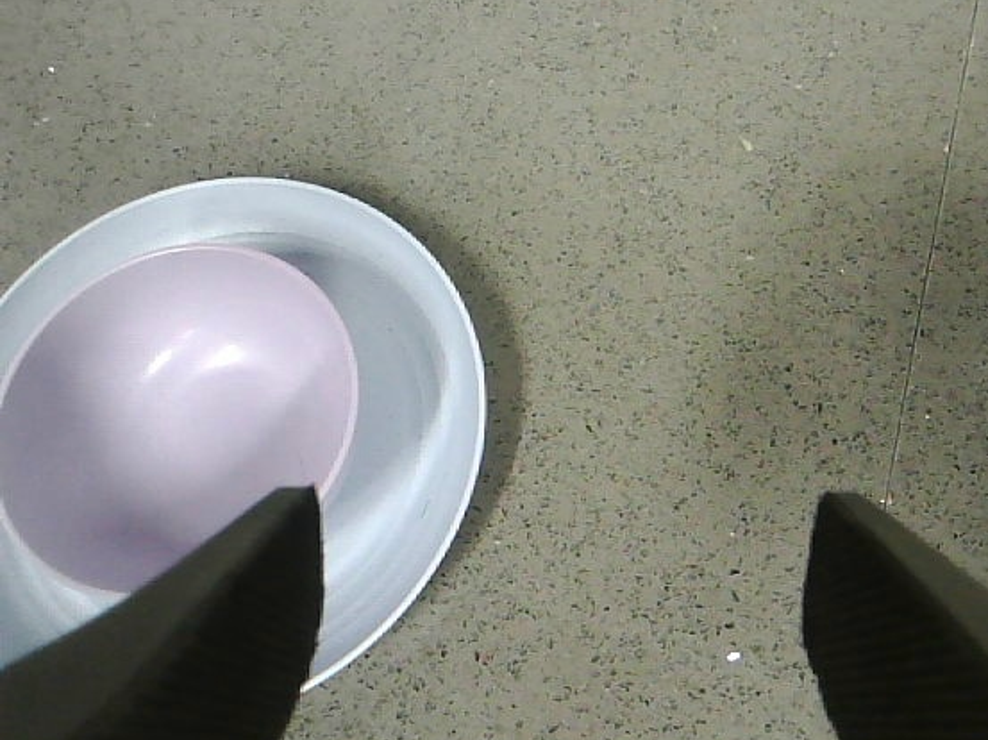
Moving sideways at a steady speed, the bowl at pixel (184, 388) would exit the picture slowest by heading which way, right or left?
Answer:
right
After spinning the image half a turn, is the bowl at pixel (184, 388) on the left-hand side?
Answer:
no
